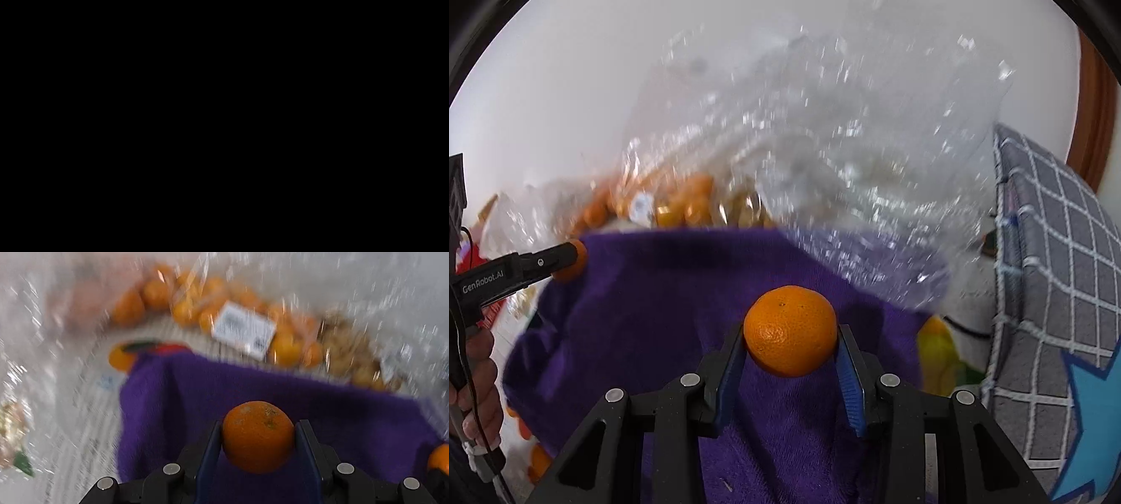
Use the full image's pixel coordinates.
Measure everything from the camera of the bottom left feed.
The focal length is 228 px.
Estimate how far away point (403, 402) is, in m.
0.217
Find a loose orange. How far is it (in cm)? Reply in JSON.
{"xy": [122, 357], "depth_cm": 19.4}
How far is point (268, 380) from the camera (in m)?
0.184
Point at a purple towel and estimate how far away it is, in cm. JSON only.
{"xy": [261, 385], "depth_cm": 18.2}
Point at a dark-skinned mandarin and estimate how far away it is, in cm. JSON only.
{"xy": [258, 437], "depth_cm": 10.7}
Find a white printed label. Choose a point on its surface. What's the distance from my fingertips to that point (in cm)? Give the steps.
Where the fingertips would meet: at (257, 426), depth ≈ 13.1 cm
White printed label: at (244, 329), depth ≈ 22.8 cm
Ahead = object depth - fingertip depth = 22.8 - 13.1 = 9.7 cm
Right of the fingertips ≈ -1.4 cm
Down from the fingertips ≈ -7.3 cm
Distance = √(ahead² + right² + down²) = √(9.7² + (-1.4)² + (-7.3)²) = 12.2 cm
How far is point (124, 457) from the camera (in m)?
0.110
